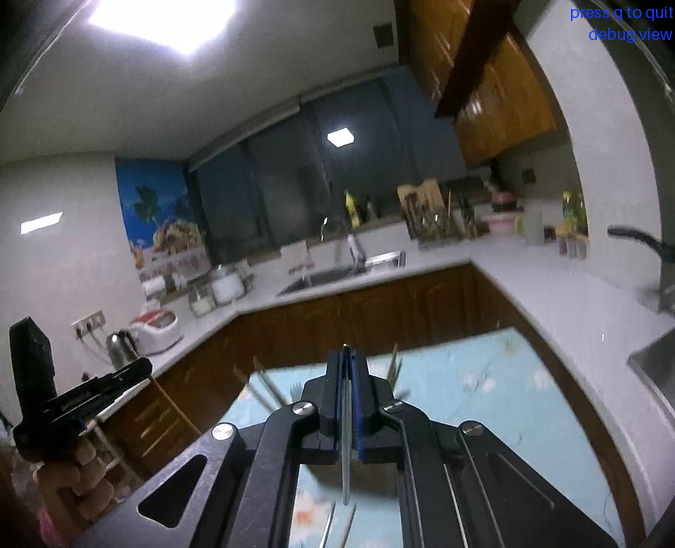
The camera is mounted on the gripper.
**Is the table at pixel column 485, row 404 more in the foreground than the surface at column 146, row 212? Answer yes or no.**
Yes.

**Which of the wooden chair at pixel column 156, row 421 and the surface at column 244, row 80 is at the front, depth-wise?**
The wooden chair at pixel column 156, row 421.

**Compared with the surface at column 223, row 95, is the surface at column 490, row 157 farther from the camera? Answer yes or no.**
No.

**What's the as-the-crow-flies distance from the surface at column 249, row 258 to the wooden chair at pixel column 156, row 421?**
~1.55 m.

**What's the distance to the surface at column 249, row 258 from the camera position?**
~2.13 m.

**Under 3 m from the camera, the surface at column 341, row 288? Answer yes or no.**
Yes.

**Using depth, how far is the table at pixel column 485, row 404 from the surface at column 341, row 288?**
~1.05 m.

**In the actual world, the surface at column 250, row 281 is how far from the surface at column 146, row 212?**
~1.12 m.

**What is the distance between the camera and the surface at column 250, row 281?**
~2.14 m.

